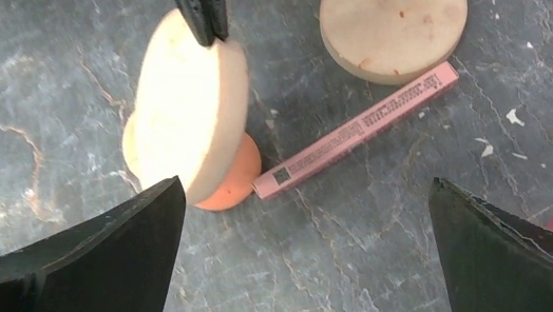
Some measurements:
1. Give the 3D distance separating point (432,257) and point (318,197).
71 mm
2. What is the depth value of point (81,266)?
86 mm
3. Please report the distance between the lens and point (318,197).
267 mm
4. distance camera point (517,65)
256 mm
